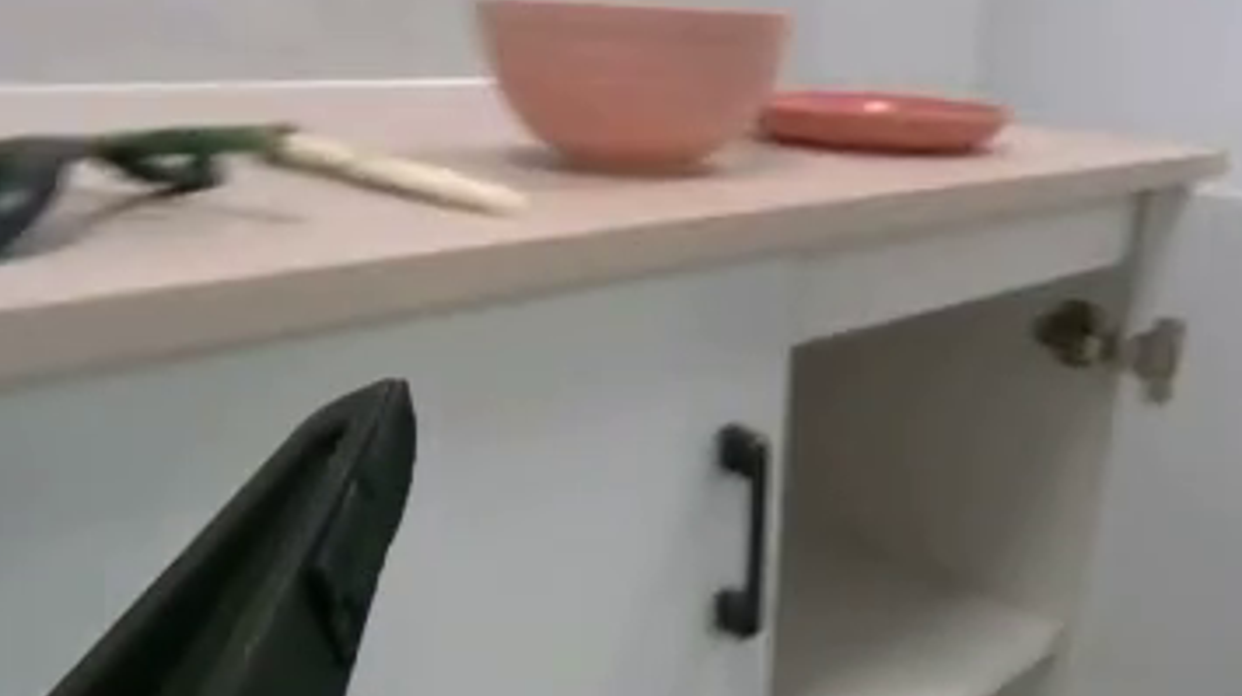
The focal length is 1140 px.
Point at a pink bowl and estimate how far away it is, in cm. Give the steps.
Location: (631, 82)
Edge pixels: (498, 81), (763, 94)
Size in the image = sqrt((763 - 498)^2 + (94 - 81)^2) = 265 px
Actual size: about 12.0 cm
Distance from the camera = focal length * actual size / size in the image = 1140 * 12.0 / 265 = 51.6 cm
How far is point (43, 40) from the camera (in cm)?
77.8
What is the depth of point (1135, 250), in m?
0.792
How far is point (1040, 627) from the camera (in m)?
0.912
